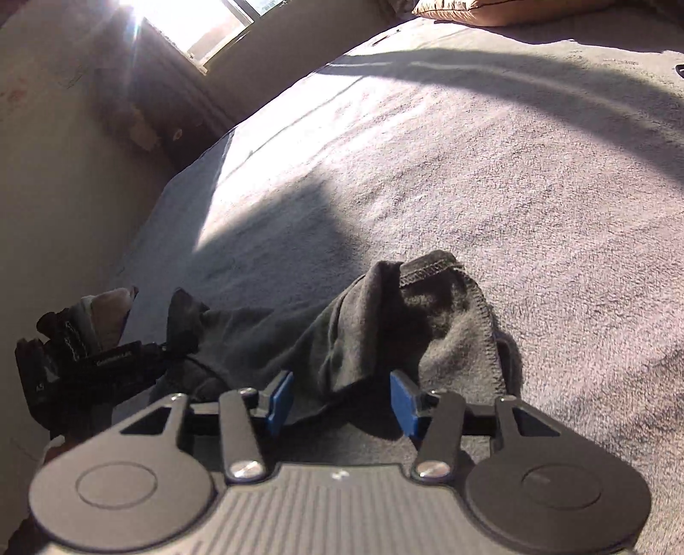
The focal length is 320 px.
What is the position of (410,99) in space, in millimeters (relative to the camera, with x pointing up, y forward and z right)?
(296, 394, 102)

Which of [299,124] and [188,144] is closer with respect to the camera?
[299,124]

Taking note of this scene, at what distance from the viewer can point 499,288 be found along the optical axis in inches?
6.74

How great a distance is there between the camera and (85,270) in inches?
55.41

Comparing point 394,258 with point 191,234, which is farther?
point 191,234

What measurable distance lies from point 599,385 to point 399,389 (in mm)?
98

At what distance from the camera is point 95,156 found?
1623mm

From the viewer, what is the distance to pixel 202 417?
0.270ft

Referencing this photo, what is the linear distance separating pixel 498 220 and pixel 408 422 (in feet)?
0.54

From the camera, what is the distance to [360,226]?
0.949ft

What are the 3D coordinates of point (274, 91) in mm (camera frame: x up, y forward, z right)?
(1594, 2011, -505)

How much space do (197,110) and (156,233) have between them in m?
1.65

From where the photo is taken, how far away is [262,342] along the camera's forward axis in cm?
22.4

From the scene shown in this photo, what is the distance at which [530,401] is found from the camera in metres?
0.13

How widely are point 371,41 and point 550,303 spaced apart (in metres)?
1.37

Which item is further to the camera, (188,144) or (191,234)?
(188,144)

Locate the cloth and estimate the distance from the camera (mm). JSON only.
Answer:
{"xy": [406, 325], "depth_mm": 163}

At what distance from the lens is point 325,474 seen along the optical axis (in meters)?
0.06
